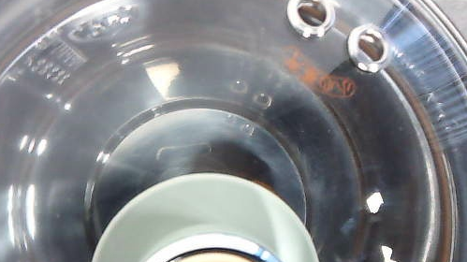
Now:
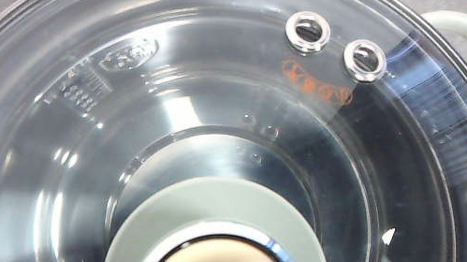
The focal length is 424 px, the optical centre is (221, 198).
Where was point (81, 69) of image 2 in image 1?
[50, 41]
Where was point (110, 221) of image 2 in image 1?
[90, 199]
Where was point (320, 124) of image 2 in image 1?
[314, 101]
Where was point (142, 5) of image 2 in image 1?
out of view
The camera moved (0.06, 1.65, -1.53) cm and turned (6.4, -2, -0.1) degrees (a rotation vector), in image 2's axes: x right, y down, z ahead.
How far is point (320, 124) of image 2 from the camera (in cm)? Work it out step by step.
Match in image 1: (314, 101)
Lens distortion: small
Corrected for the turn = (314, 101) rotated by (-6.4, 2, 0.1) degrees = (328, 149)
Parallax in y = 149 - 124 = 25 px
Pixels from centre = 149 - 198 = -49 px
Depth = (focal length × move down - pixels from centre × move ahead) / parallax = (424 × 1.65 - (-49) × (-1.53)) / 25 = (699.6 - 74.97) / 25 = 624.63 / 25 = 25.0 cm
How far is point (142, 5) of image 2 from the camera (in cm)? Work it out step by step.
Match in image 1: out of view, so can't triangulate
Depth ≈ 17.3 cm
